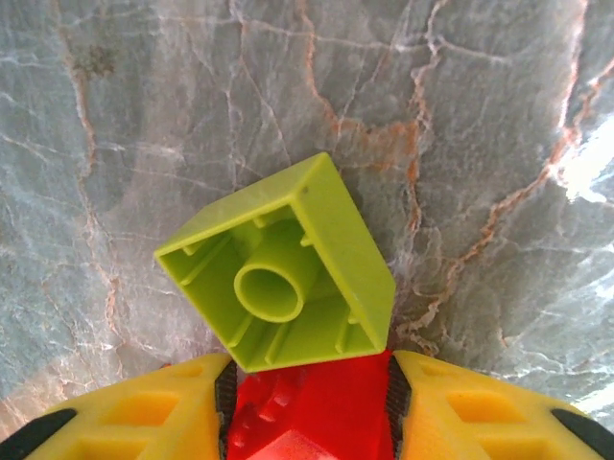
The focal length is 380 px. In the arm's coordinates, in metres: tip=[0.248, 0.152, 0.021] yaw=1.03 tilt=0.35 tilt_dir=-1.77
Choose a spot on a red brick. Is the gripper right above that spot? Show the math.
Red brick: at (307, 417)
Going straight down, the gripper lands at: (312, 367)
Gap right in the picture ≈ 0.003 m
Gap up in the picture ≈ 0.002 m
Picture right, in the arm's axes = (cos(yaw), sin(yaw)) = (cos(1.03), sin(1.03)) = (0.515, 0.857)
Picture up, in the arm's axes = (-sin(yaw), cos(yaw)) = (-0.857, 0.515)
Move = gap right · picture right + gap up · picture up = 0.003 · (0.515, 0.857) + 0.002 · (-0.857, 0.515) = (0.000, 0.004) m
Goal = tip + move = (0.248, 0.152) + (0.000, 0.004) = (0.248, 0.156) m
Distance to move = √(0.000² + 0.004²) = 0.004 m
Lined up (within 0.02 m)? 0.004 < 0.02, so yes
